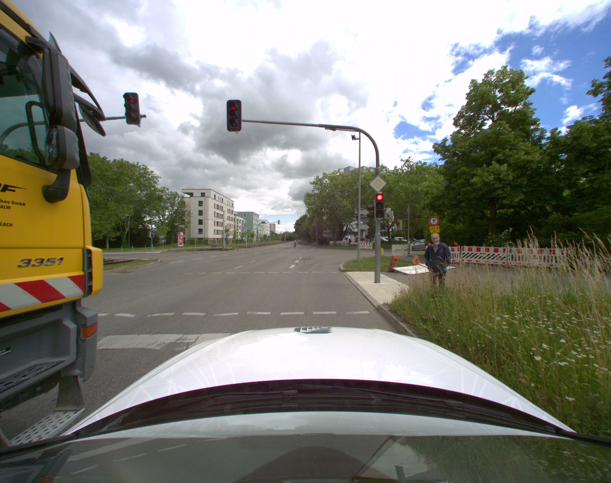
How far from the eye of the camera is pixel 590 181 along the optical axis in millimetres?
12181

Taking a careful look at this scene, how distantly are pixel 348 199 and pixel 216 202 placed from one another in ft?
175

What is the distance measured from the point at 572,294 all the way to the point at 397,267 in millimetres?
7394

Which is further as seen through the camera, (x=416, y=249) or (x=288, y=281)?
(x=416, y=249)

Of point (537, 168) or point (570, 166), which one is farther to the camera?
point (537, 168)

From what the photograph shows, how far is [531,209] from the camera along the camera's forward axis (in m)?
15.9

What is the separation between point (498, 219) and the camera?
52.5ft

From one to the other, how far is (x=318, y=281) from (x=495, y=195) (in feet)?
36.5

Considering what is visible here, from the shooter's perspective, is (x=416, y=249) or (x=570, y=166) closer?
(x=570, y=166)

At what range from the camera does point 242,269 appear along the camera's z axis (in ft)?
40.3

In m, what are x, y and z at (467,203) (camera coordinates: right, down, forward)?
(9.76, -2.22, 14.19)

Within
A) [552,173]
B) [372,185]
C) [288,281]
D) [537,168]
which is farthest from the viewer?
[552,173]

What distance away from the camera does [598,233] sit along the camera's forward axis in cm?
1083

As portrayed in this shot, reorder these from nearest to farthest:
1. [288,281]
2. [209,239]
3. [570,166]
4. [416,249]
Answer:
1. [288,281]
2. [570,166]
3. [416,249]
4. [209,239]

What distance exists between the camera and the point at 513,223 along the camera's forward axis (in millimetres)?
16079

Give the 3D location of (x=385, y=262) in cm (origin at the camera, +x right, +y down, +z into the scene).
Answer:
(476, 136, 1431)

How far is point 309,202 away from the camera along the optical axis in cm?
4122

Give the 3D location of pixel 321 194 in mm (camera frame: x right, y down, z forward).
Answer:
(2441, -8936, 45764)

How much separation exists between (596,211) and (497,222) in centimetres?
487

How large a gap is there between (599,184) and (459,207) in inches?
333

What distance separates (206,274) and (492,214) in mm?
17846

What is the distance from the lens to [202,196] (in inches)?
2880

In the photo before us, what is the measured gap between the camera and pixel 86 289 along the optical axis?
5.47 feet
